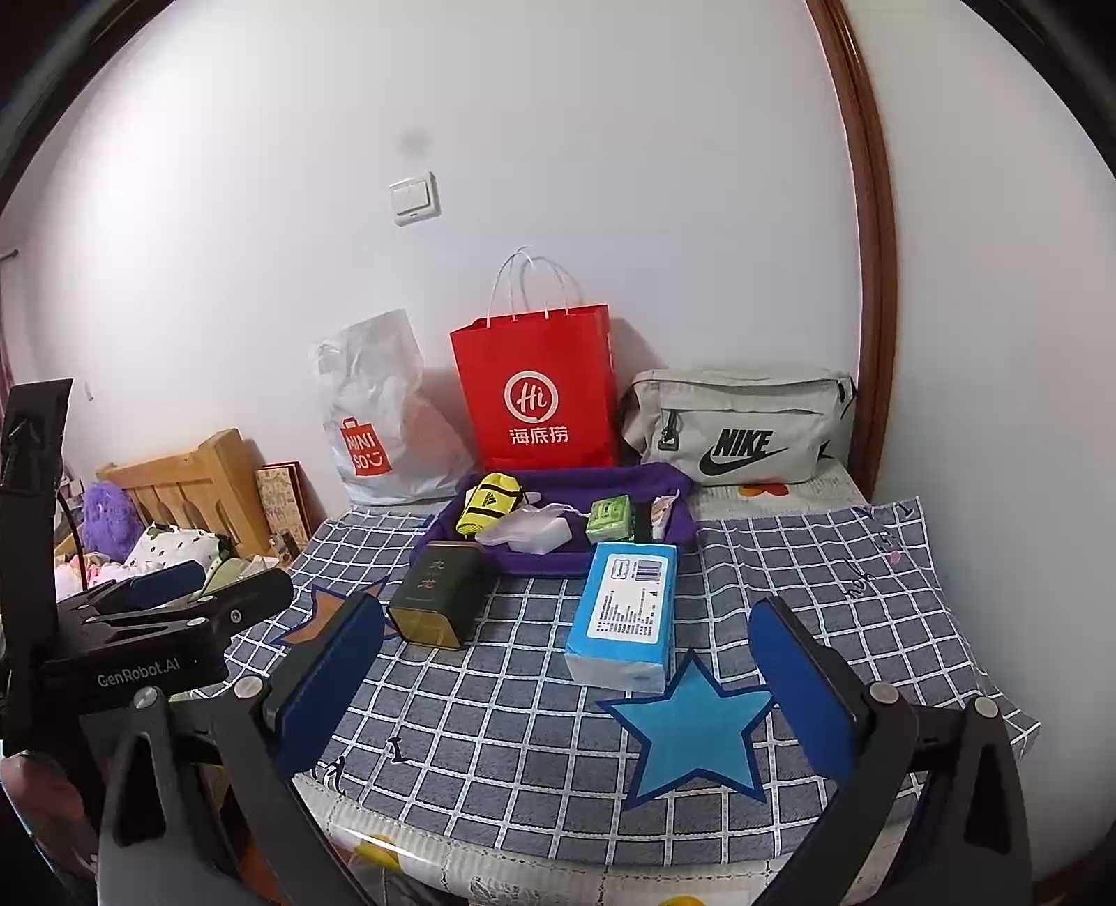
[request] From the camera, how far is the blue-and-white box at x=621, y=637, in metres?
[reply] Maybe 0.360 m.
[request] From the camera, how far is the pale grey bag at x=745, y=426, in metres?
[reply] Maybe 0.603 m.
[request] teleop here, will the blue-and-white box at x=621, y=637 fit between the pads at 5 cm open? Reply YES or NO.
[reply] NO
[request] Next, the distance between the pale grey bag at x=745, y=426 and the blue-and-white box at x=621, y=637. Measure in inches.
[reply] Close to 15.4 in.
